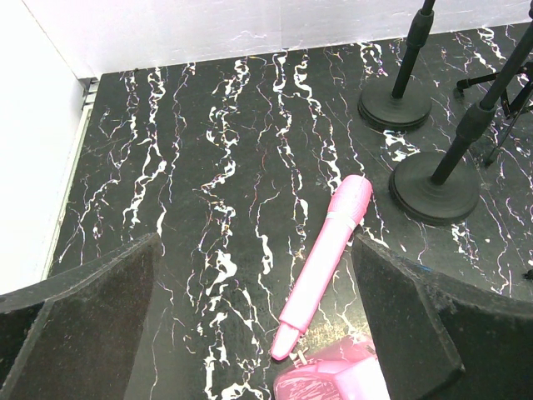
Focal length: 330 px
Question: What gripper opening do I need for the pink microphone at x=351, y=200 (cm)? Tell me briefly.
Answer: The pink microphone at x=351, y=200 has a width of 3.1 cm.

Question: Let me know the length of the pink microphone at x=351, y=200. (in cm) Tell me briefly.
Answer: The physical length of the pink microphone at x=351, y=200 comes to roughly 23.2 cm.

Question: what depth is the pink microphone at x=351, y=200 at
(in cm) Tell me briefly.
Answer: The pink microphone at x=351, y=200 lies at roughly 39.3 cm from the camera.

